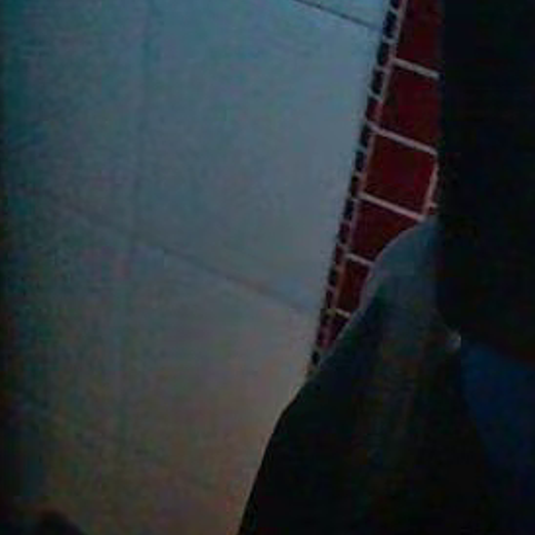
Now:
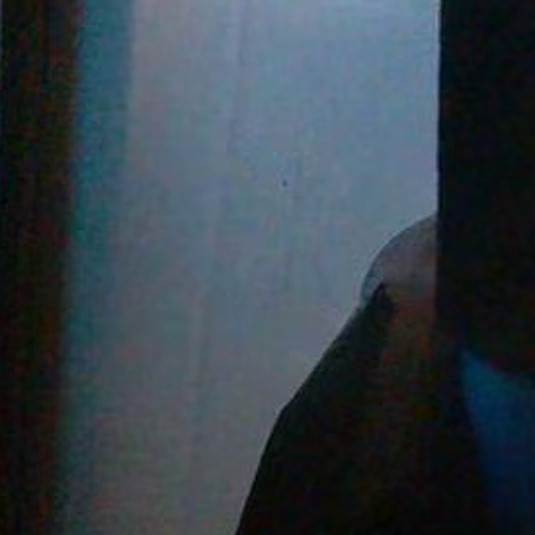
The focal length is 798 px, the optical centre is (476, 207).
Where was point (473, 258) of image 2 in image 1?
on the gripper
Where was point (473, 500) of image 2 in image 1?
on the gripper
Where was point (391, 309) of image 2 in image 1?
on the gripper
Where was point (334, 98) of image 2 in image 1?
out of view
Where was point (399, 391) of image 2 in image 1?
on the gripper
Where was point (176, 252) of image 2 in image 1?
out of view
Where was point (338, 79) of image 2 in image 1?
out of view
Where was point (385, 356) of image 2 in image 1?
on the gripper
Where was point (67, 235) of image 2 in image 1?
out of view
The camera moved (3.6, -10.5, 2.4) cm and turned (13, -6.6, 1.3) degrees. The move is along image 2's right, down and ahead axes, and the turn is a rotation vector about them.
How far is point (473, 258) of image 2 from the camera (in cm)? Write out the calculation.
Match in image 1: it moves with the camera, so can't triangulate
Depth by eye ≈ 6.2 cm
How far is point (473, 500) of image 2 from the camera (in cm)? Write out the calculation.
Match in image 1: it moves with the camera, so can't triangulate
Depth by eye ≈ 6.8 cm
